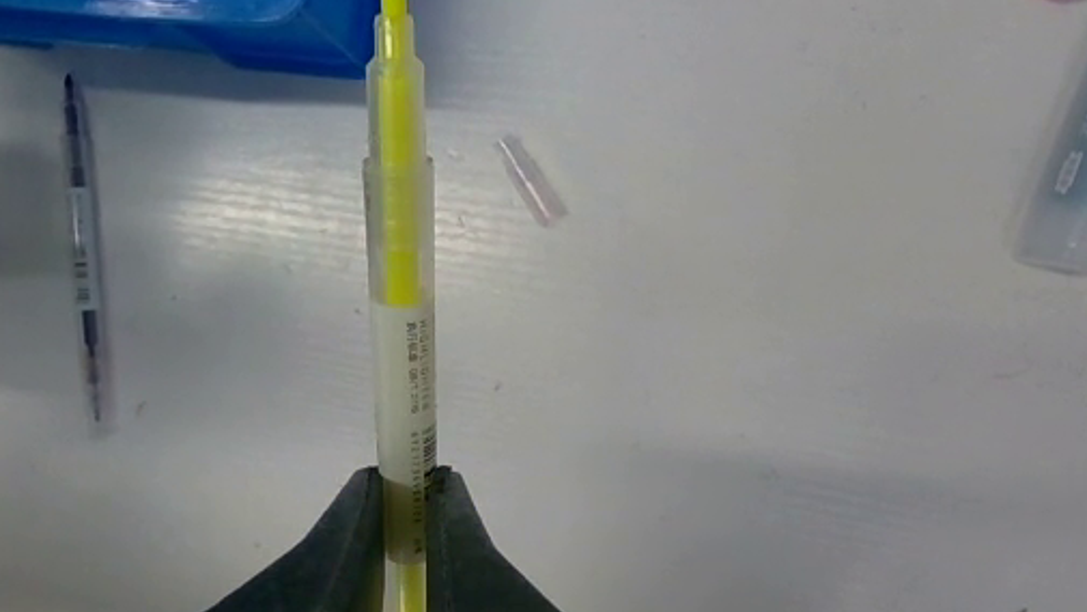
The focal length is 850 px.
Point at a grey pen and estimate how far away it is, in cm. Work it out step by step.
Position in the image: (74, 115)
Edges: (73, 78), (99, 424)
Apparent span = √((99 - 73)² + (424 - 78)²) = 347 px
Physical span ≈ 13.8 cm
Depth = focal length · physical span / apparent span = 850 · 13.8 / 347 = 33.8 cm
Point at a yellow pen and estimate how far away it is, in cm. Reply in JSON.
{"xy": [401, 179], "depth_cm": 11.8}
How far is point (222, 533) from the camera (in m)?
0.34
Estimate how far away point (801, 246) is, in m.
0.28
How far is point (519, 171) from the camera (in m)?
0.30
